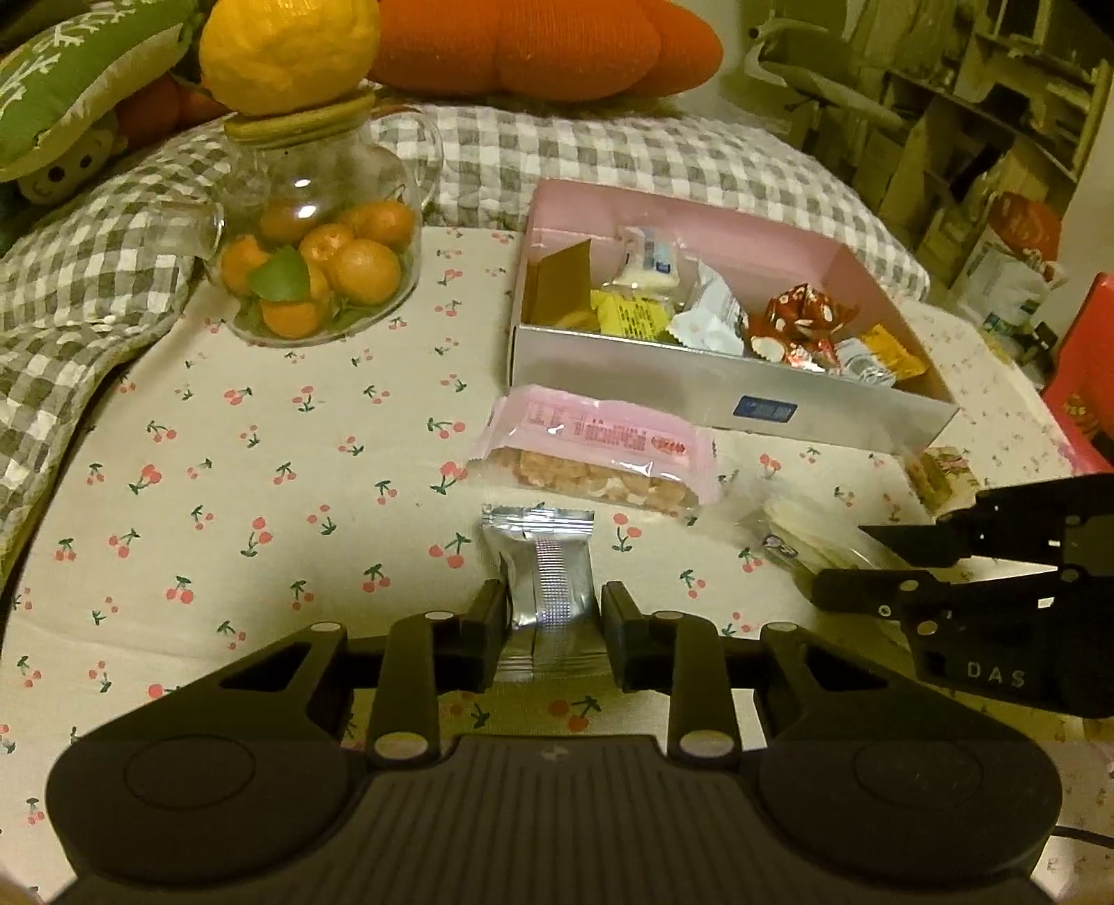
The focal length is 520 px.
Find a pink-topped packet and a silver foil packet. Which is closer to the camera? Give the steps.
Pink-topped packet: pixel (558, 441), depth: about 20.4 cm
Silver foil packet: pixel (539, 548), depth: about 16.0 cm
Compare the depths: 16.0 < 20.4
Closer: silver foil packet
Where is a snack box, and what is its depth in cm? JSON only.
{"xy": [697, 390], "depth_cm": 23.3}
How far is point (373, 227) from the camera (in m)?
0.27
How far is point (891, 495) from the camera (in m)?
0.24
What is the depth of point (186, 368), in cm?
23.7
